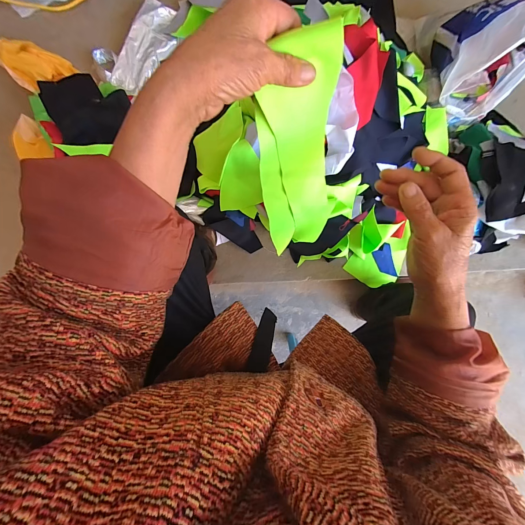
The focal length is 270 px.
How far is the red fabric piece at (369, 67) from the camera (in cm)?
52.4
